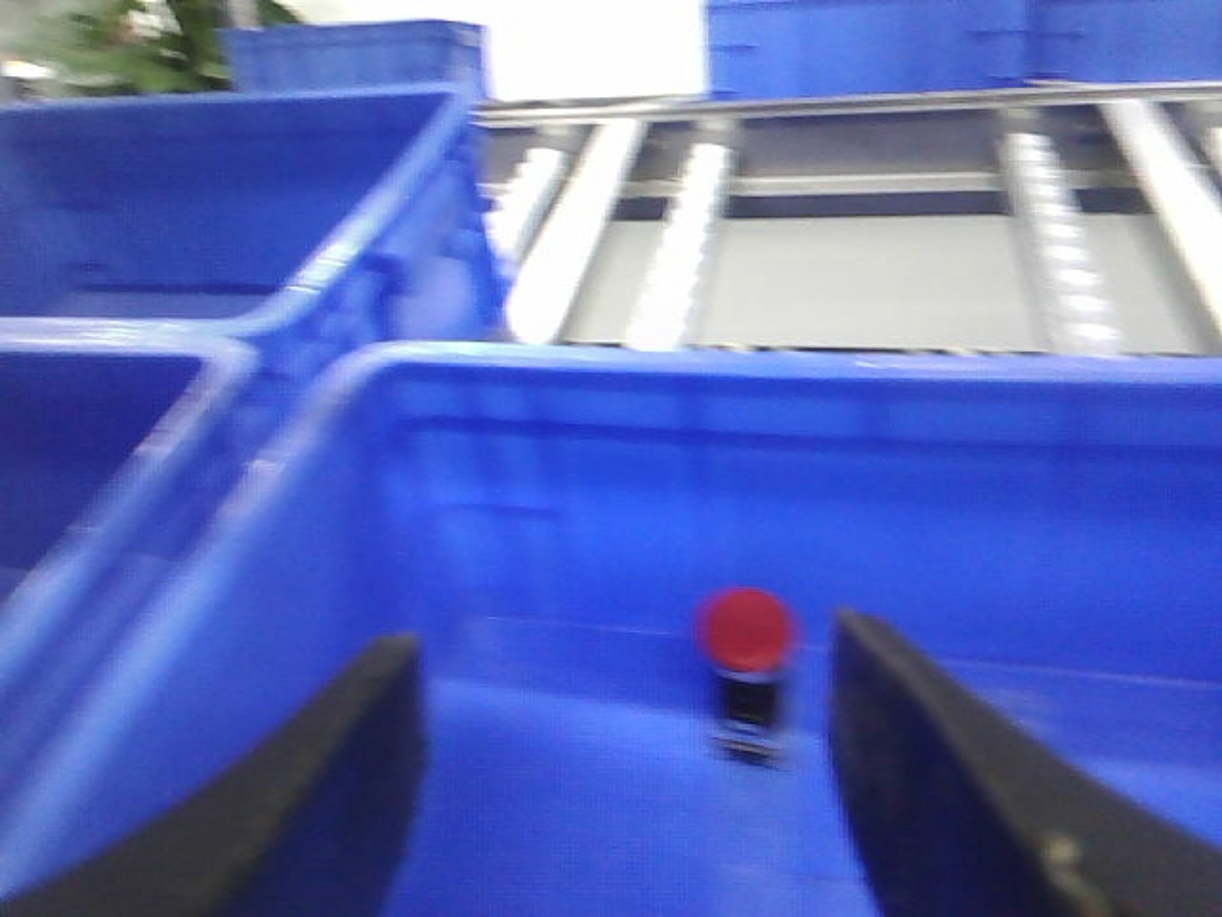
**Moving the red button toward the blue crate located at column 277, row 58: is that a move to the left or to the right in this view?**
Left.

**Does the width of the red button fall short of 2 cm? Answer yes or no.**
No.

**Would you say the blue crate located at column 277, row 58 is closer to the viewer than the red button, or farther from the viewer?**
Farther.

